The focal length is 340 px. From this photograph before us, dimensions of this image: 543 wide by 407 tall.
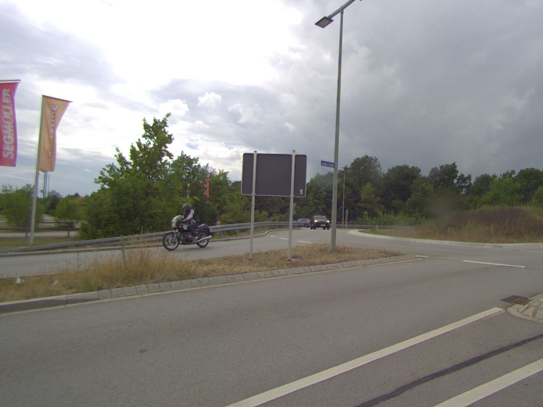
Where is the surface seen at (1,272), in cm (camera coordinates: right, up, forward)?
(-549, -135, 711)

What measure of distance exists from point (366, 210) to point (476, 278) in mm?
61060

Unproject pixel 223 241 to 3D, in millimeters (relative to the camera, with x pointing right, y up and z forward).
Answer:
(-2042, -1584, 14677)

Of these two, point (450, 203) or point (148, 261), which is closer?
point (148, 261)

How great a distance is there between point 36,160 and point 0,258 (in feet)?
38.2

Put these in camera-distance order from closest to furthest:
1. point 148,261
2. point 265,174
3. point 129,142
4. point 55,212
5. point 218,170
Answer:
point 148,261 → point 265,174 → point 129,142 → point 55,212 → point 218,170

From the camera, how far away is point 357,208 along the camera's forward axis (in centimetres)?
6710

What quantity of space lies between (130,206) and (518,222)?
29081mm

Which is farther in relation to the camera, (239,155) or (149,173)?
(149,173)

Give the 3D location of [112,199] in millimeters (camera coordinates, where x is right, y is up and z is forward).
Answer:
(-10987, 251, 23884)

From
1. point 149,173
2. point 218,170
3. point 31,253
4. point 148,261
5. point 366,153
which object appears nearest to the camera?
point 148,261

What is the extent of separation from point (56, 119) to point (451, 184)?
236 feet

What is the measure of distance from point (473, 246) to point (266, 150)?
33.1ft

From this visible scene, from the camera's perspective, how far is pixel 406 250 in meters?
10.9

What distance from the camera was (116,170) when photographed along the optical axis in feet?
79.0

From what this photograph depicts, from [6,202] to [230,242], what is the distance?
88.8ft

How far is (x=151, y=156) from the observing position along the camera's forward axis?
89.4 feet

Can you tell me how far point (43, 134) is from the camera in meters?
19.1

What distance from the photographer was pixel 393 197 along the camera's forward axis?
60.6 metres

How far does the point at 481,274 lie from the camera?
7.29 meters

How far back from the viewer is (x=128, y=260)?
6.48 metres

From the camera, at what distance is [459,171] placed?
71533mm

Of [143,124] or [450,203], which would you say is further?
[450,203]
